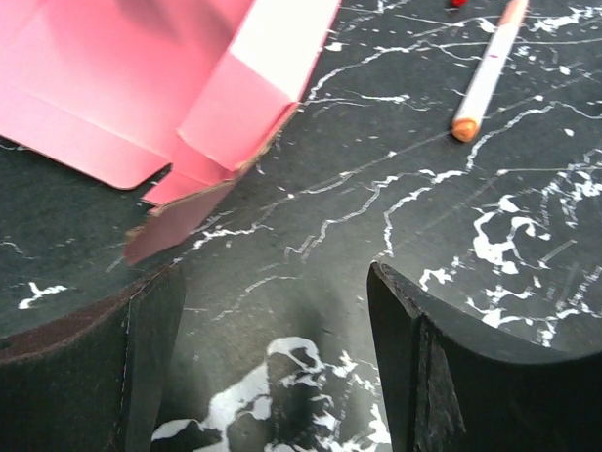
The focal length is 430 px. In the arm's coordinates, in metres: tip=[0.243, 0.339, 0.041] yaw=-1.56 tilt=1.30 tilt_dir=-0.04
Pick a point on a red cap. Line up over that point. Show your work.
Red cap: pixel (454, 1)
Where the gripper would land: (263, 291)
Error right in the image ≈ 0.114 m
Error up in the image ≈ 0.185 m
Image right, in the arm's axes = (cos(yaw), sin(yaw)) = (cos(-1.56), sin(-1.56)) = (0.011, -1.000)
Image up, in the arm's axes = (-sin(yaw), cos(yaw)) = (1.000, 0.011)
Move = error right × image right + error up × image up = 0.114 × (0.011, -1.000) + 0.185 × (1.000, 0.011) = (0.186, -0.112) m
Goal = tip + move = (0.243, 0.339) + (0.186, -0.112) = (0.429, 0.227) m
Length of the move = √(0.186² + (-0.112)²) = 0.217 m
Already lined up (within 0.02 m)? 0.217 ≥ 0.02, so no
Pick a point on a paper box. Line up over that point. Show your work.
Paper box: pixel (147, 74)
Where the gripper would land: (263, 291)
Error right in the image ≈ -0.057 m
Error up in the image ≈ 0.097 m
Image right, in the arm's axes = (cos(yaw), sin(yaw)) = (cos(-1.56), sin(-1.56)) = (0.011, -1.000)
Image up, in the arm's axes = (-sin(yaw), cos(yaw)) = (1.000, 0.011)
Move = error right × image right + error up × image up = -0.057 × (0.011, -1.000) + 0.097 × (1.000, 0.011) = (0.096, 0.058) m
Goal = tip + move = (0.243, 0.339) + (0.096, 0.058) = (0.339, 0.397) m
Length of the move = √(0.096² + 0.058²) = 0.112 m
Already lined up (within 0.02 m)? 0.112 ≥ 0.02, so no
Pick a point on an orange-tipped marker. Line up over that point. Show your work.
Orange-tipped marker: pixel (472, 110)
Where the gripper would land: (263, 291)
Error right in the image ≈ 0.108 m
Error up in the image ≈ 0.099 m
Image right, in the arm's axes = (cos(yaw), sin(yaw)) = (cos(-1.56), sin(-1.56)) = (0.011, -1.000)
Image up, in the arm's axes = (-sin(yaw), cos(yaw)) = (1.000, 0.011)
Move = error right × image right + error up × image up = 0.108 × (0.011, -1.000) + 0.099 × (1.000, 0.011) = (0.100, -0.107) m
Goal = tip + move = (0.243, 0.339) + (0.100, -0.107) = (0.343, 0.232) m
Length of the move = √(0.100² + (-0.107)²) = 0.146 m
Already lined up (within 0.02 m)? 0.146 ≥ 0.02, so no
